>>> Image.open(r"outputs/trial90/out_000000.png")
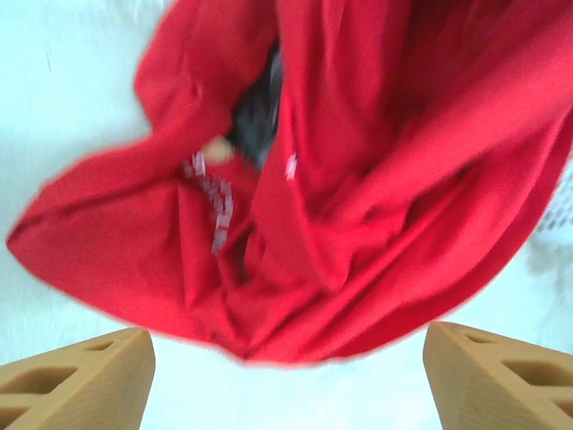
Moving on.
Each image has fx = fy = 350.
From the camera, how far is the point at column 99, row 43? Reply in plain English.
Somewhere near 10.2 in.
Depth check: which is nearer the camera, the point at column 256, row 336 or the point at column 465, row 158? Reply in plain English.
It looks like the point at column 465, row 158 is nearer.
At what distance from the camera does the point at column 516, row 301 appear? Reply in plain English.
The depth is 14.9 in.
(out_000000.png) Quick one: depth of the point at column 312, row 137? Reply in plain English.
I'd estimate 5.8 in.
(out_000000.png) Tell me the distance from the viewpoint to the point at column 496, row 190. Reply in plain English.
Its depth is about 5.4 in.
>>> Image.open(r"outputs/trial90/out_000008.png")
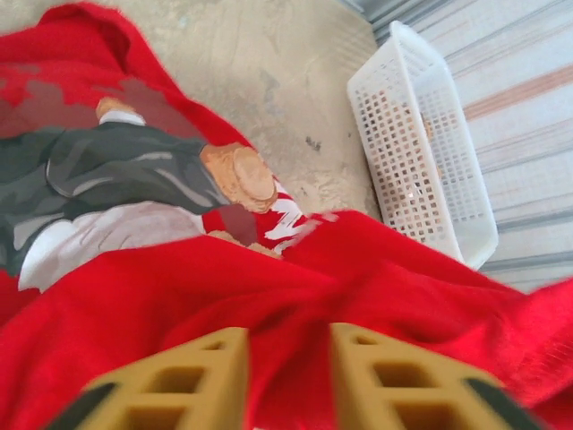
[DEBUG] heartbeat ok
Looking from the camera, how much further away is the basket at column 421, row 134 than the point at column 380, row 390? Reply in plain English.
Roughly 14.8 in.
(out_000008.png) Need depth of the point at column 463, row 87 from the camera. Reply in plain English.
I'd say 26.3 in.
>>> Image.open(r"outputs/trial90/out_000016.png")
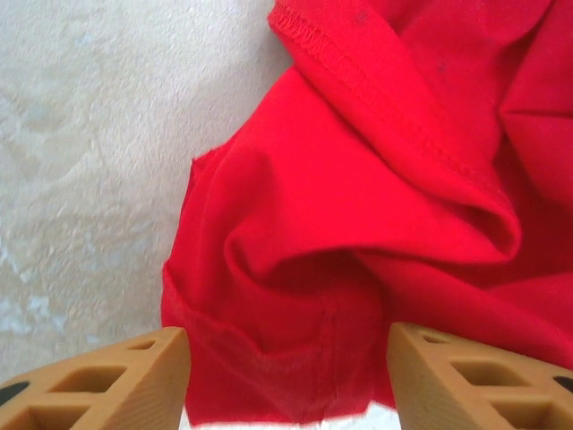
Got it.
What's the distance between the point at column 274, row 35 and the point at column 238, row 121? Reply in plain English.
Close to 1.3 in.
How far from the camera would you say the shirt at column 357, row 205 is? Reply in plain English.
The shirt at column 357, row 205 sits about 3.2 in away.
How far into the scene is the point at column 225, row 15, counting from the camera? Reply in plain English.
Roughly 4.8 in.
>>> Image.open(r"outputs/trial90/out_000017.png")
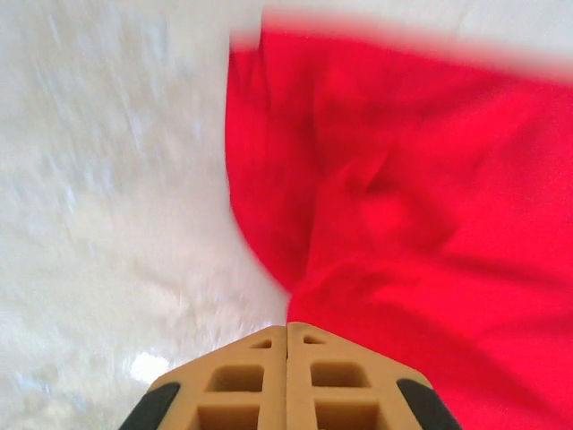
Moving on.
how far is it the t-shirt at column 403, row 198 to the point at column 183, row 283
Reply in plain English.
Roughly 4.6 in in a straight line.
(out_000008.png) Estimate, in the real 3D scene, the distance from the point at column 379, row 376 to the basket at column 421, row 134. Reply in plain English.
Estimated: 16.5 in.
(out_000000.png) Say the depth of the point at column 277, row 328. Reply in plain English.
Estimated at 6.7 in.
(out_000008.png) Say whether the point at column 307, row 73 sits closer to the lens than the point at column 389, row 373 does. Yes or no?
no
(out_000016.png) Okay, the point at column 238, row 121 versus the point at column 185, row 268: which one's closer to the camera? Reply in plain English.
The point at column 185, row 268 is in front.
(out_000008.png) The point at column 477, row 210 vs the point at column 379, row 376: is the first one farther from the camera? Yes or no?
yes
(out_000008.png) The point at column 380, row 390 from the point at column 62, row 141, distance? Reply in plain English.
Straight line: 7.5 in.
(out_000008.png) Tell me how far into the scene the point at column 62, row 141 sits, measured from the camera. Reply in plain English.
Approximately 7.1 in.
